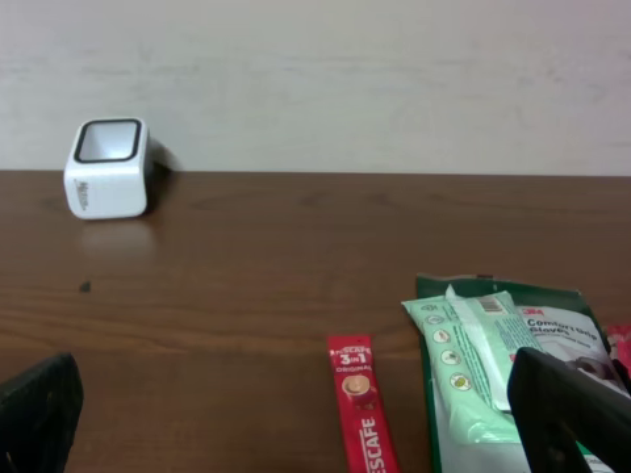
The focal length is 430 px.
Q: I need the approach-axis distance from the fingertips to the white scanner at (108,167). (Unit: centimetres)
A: 38.3 cm
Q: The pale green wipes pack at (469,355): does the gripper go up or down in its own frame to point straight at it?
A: down
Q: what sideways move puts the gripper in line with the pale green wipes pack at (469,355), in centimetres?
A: 12.0 cm right
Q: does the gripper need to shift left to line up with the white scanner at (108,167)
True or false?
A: true
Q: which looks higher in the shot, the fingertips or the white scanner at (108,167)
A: the white scanner at (108,167)
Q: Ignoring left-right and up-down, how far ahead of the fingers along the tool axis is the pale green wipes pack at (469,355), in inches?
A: 6.0 in
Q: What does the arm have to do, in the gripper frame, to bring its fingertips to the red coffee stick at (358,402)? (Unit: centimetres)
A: 4.4 cm right, 14.1 cm down, 13.3 cm forward
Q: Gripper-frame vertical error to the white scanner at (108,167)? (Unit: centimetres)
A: 5.6 cm down
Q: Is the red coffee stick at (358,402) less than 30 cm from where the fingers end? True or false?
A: true
